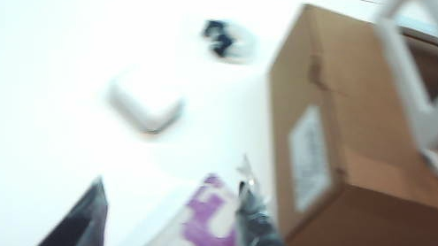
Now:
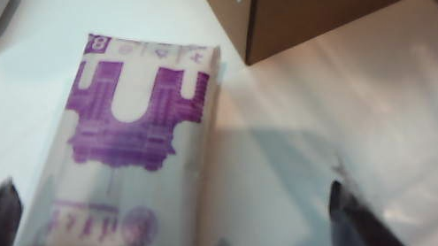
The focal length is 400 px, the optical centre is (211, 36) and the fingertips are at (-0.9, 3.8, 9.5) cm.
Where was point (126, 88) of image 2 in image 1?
[222, 218]
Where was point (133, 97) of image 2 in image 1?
[223, 225]
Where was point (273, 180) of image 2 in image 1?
out of view
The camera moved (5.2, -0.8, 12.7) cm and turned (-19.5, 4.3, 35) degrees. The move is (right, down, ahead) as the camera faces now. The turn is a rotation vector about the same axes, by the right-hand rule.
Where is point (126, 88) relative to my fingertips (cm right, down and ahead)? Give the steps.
Match in image 1: (222, 218)
Lens distortion: small
Corrected for the turn = (222, 218) rotated by (19.5, -4.3, -35) degrees = (249, 51)
Shift in x = 249 − 126 = 123 px
Pixels from centre = 249 − 211 = 38 px
Depth = (focal length × move right − pixels from centre × move ahead) / shift = (400 × 5.2 − 38 × 12.7) / 123 = (2080 − 482.6) / 123 = 1597.4 / 123 = 13.0 cm
Right of the camera = (x − centre x) × depth / focal length = (126 − 211) × 13.0 / 400 = -2.8 cm
Down from the camera = (y − centre y) × depth / focal length = (88 − 36) × 13.0 / 400 = 1.7 cm
From the fingertips = (right, down, depth) − fingertips = (-2.8, 1.7, 13.0) − (-0.9, 3.8, 9.5) = (-1.9, -2.1, 3.5) cm
If I closed now, would that point be between the fingertips? no
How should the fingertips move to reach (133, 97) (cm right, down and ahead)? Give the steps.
Match in image 1: (223, 225)
Lens distortion: small
Corrected for the turn = (223, 225) rotated by (19.5, -4.3, -35) degrees = (253, 55)
Shift in x = 253 − 133 = 120 px
Pixels from centre = 253 − 211 = 42 px
Depth = (focal length × move right − pixels from centre × move ahead) / shift = (400 × 5.2 − 42 × 12.7) / 120 = (2080 − 533.4) / 120 = 1546.6 / 120 = 12.9 cm
Right of the camera = (x − centre x) × depth / focal length = (133 − 211) × 12.9 / 400 = -2.5 cm
Down from the camera = (y − centre y) × depth / focal length = (97 − 36) × 12.9 / 400 = 2.0 cm
From the fingertips = (right, down, depth) − fingertips = (-2.5, 2.0, 12.9) − (-0.9, 3.8, 9.5) = (-1.6, -1.8, 3.4) cm
If I closed now, would that point be between the fingertips? no
